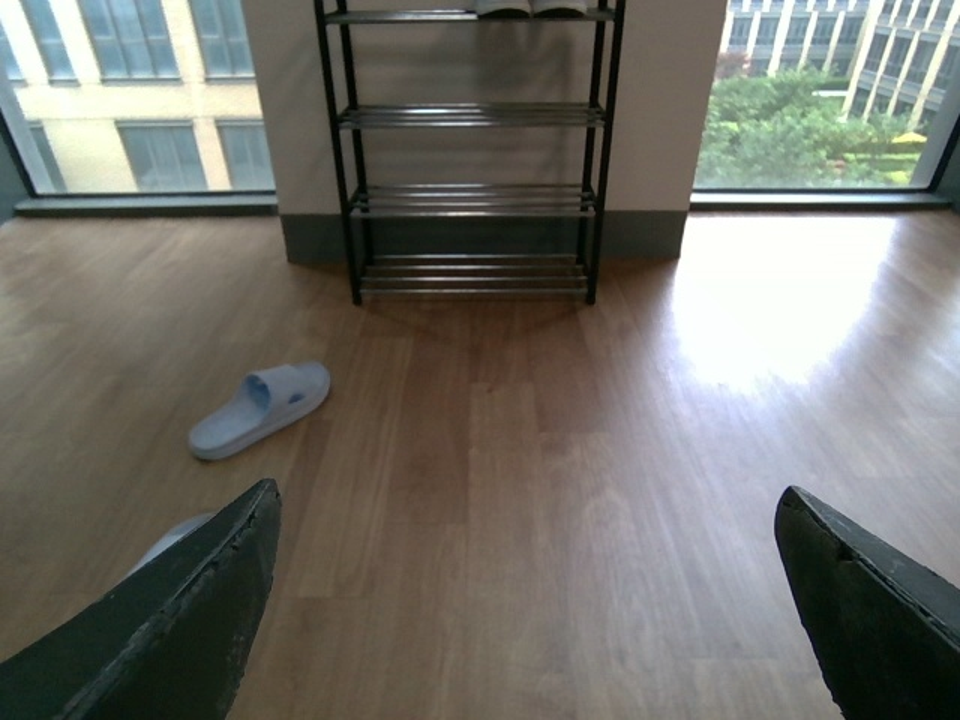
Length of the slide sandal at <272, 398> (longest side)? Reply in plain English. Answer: Maybe 232 millimeters.
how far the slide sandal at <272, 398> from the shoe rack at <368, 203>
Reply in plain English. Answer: roughly 553 millimeters
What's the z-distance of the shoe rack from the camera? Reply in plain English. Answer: 1266 millimeters or so.
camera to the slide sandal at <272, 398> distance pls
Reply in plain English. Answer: That's 885 millimeters.
